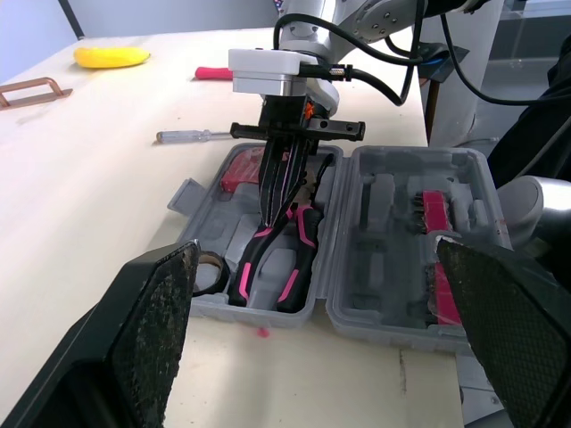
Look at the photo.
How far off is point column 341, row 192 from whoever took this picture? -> 12.1 inches
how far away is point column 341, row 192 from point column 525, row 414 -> 9.7 inches
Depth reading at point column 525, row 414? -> 2.6 inches
